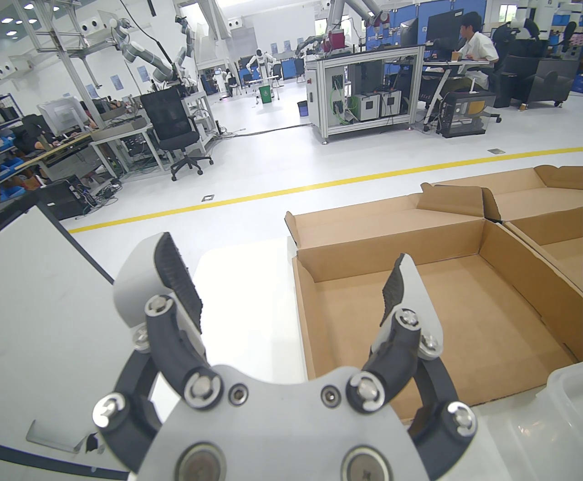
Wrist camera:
Depth-wise, pixel (358, 98) or the boxes at pixel (480, 309): which comes first? Answer in a sentence.
Answer:
For pixel (358, 98) versus the boxes at pixel (480, 309), closer to the camera is the boxes at pixel (480, 309).
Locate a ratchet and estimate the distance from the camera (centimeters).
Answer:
This image doesn't seem to have a ratchet in it.
